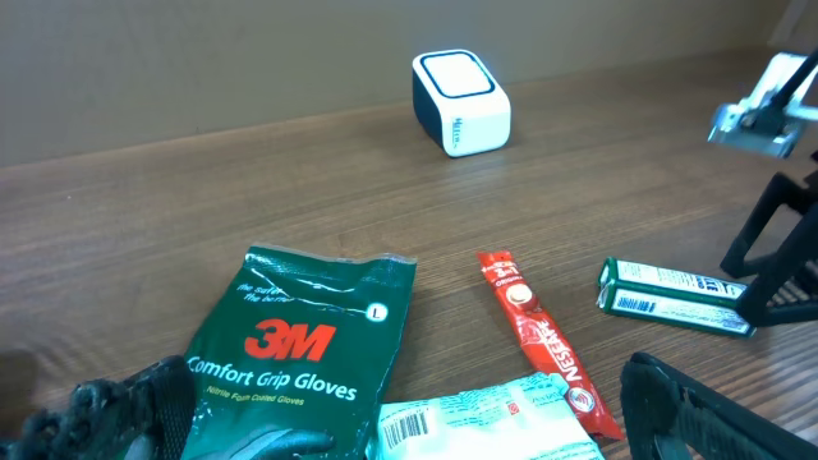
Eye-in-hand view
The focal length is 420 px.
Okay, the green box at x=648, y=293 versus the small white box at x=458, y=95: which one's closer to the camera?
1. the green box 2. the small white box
1
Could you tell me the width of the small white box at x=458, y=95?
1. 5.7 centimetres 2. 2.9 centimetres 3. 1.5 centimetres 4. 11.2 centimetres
4
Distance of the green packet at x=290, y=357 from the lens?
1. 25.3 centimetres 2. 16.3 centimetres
1
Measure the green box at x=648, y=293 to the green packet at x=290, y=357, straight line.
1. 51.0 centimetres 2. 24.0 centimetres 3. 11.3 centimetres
2
